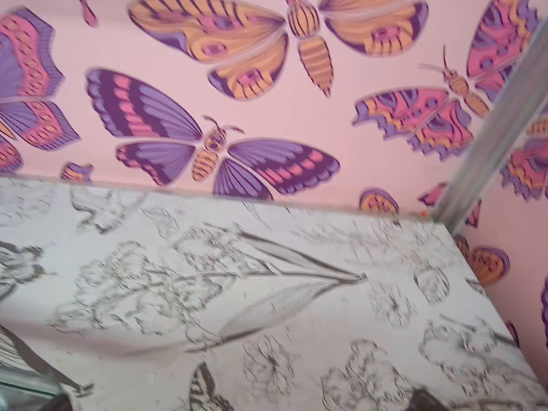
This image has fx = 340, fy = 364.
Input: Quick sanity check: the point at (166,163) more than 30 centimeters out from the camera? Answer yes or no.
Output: yes
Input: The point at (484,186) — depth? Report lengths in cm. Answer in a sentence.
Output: As far as I can tell, the point at (484,186) is 55.4 centimeters from the camera.
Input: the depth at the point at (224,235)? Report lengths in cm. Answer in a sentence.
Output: The depth of the point at (224,235) is 46.3 centimeters.
